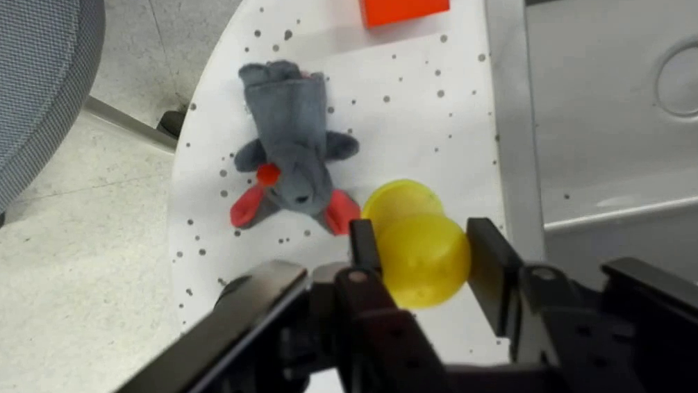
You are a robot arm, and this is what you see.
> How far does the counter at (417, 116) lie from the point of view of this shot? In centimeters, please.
about 21.4 cm
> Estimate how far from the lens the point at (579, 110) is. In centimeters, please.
about 27.9 cm
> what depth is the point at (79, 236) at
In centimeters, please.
about 82.9 cm
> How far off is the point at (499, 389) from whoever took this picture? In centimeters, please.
about 9.2 cm
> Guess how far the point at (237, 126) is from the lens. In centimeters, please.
about 21.4 cm
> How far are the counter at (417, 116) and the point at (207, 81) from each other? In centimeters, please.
about 8.8 cm
